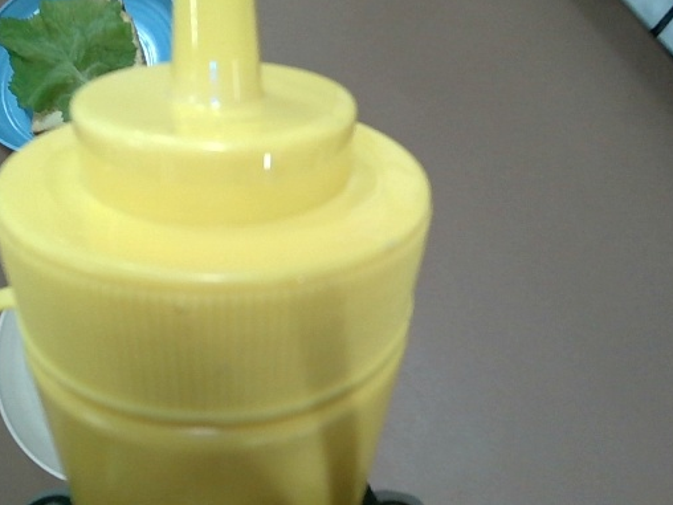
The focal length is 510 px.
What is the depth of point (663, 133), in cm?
38.8
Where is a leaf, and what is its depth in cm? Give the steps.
Location: (76, 40)
Endpoints: (13, 72), (131, 38)
Apparent size = √((131 − 13)² + (72 − 38)²) = 123 px
Real size ≈ 10.4 cm
Depth = focal length × real size / apparent size = 510 × 10.4 / 123 = 43.1 cm
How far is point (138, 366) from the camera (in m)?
0.067
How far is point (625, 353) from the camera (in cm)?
34.7
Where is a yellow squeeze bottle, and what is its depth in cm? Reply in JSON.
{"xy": [211, 240], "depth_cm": 6.8}
